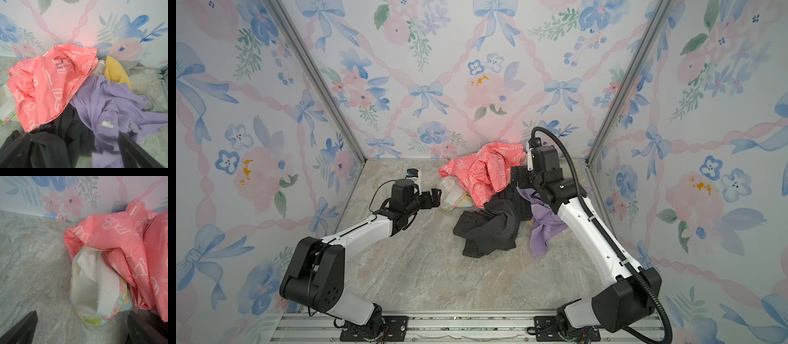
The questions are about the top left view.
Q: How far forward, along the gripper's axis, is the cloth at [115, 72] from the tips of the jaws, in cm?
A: 29.1
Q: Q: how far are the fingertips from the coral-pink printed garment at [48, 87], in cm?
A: 17.3
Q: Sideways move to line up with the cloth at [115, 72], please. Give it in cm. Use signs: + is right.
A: +17.0
